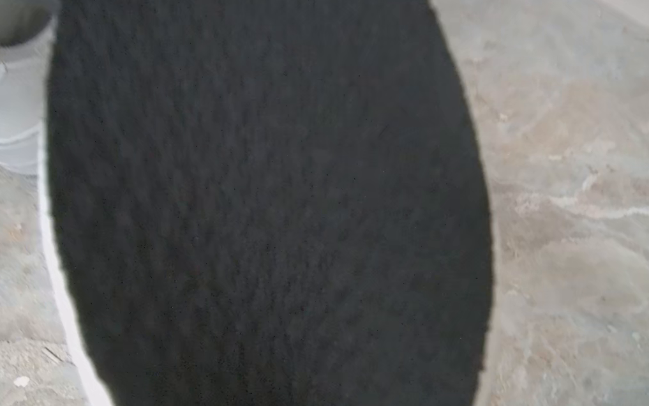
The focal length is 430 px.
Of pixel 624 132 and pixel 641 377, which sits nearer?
pixel 641 377

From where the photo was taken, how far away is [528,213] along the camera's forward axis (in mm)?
345

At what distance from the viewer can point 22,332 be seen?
0.940 feet

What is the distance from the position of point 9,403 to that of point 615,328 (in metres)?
0.41

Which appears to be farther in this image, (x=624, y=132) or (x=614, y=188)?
(x=624, y=132)

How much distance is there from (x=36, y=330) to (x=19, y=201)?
111 millimetres

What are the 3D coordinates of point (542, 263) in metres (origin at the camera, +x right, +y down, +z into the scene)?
(0.162, 0.044, 0.321)

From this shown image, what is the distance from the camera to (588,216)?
0.34m

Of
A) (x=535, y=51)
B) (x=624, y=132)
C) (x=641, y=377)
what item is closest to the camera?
(x=641, y=377)

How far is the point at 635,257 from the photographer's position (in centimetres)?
32.6

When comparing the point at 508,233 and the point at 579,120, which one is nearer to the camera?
the point at 508,233

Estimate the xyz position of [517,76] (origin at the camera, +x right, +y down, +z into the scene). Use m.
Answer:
(0.177, -0.104, 0.426)

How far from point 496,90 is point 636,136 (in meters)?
0.12

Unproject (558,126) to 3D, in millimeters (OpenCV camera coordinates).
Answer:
(203, -59, 394)

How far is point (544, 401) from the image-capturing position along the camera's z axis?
26.6cm

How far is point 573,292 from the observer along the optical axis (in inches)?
12.15

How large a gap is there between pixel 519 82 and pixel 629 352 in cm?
24.0

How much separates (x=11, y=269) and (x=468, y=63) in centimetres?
41.9

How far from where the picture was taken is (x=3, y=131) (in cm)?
31.5

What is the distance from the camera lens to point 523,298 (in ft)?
1.00

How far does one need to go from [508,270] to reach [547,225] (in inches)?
2.06

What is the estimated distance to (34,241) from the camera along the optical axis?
327 mm

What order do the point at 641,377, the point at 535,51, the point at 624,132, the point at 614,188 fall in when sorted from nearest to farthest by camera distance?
the point at 641,377, the point at 614,188, the point at 624,132, the point at 535,51
